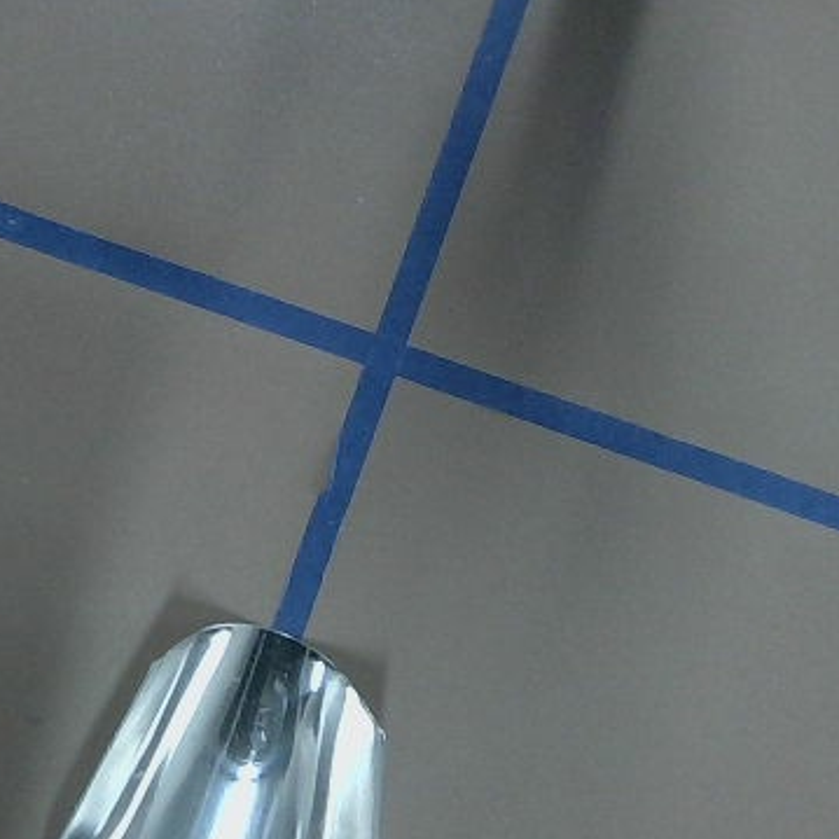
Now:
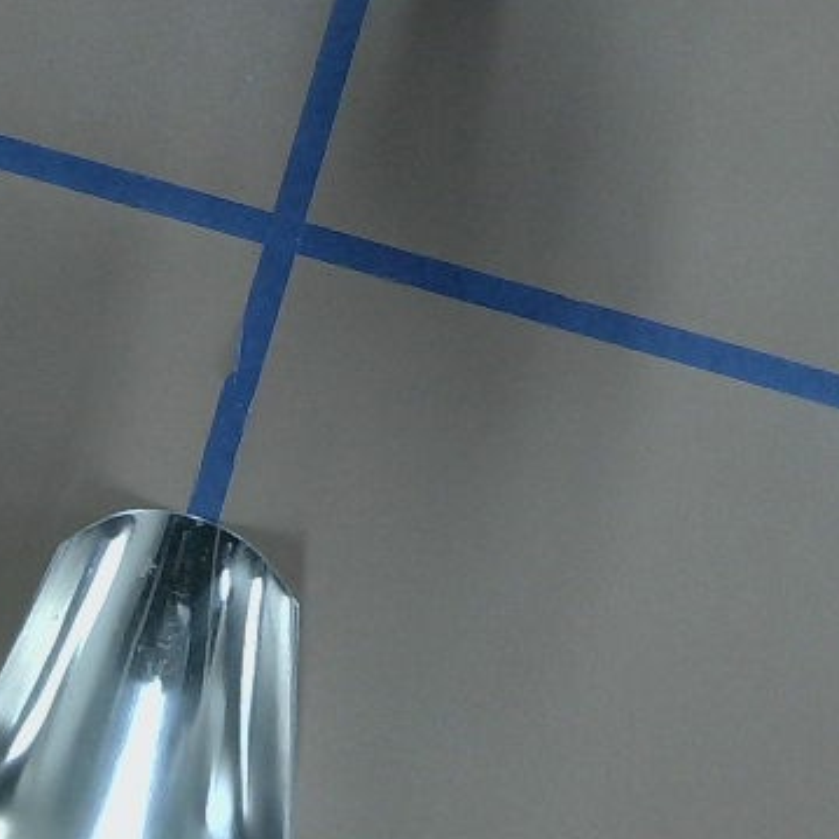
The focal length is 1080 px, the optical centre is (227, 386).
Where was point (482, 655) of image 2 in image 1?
[556, 782]
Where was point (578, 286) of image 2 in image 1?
[673, 424]
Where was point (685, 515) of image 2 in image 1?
[765, 656]
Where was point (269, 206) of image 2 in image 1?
[372, 327]
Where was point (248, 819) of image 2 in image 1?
out of view
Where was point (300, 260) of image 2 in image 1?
[399, 383]
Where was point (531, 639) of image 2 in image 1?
[605, 769]
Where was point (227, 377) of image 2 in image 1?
[321, 494]
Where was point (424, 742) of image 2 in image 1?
out of view
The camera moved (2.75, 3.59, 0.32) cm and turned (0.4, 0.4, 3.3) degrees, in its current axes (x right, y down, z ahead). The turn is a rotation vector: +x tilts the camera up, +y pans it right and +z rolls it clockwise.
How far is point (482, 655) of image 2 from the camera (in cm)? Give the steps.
Same point in image 1: (556, 782)
Lens distortion: small
Corrected for the turn = (556, 782) rotated by (-0.4, -0.4, -3.3) degrees = (571, 770)
Shift in y = 770 - 655 = 115 px
Pixels from centre = 770 - 386 = 384 px
Depth = (focal length · move down - pixels from centre · move ahead) / shift = (1080 · 3.59 - 384 · 0.32) / 115 = (3877.2 - 122.88) / 115 = 3754.32 / 115 = 32.6 cm
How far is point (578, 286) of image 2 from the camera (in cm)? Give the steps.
Same point in image 1: (673, 424)
Lens distortion: small
Corrected for the turn = (673, 424) rotated by (-0.4, -0.4, -3.3) degrees = (666, 406)
Shift in y = 406 - 286 = 120 px
Pixels from centre = 406 - 386 = 20 px
Depth = (focal length · move down - pixels from centre · move ahead) / shift = (1080 · 3.59 - 20 · 0.32) / 120 = (3877.2 - 6.4) / 120 = 3870.8 / 120 = 32.3 cm
